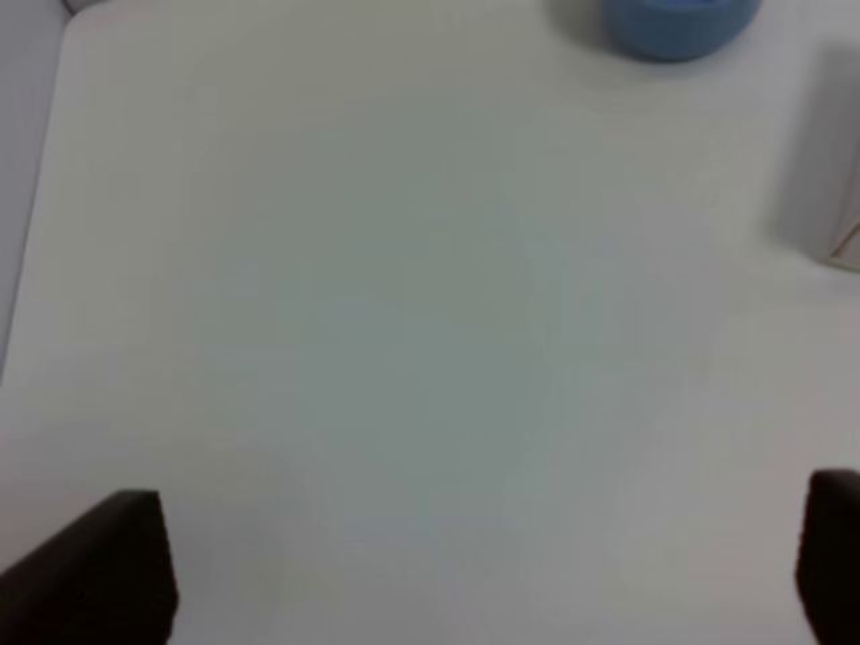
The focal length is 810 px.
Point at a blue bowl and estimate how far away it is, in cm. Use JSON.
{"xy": [676, 24], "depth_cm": 50.3}
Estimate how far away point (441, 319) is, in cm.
49.6
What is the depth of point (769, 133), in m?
0.51
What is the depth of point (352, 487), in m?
0.46
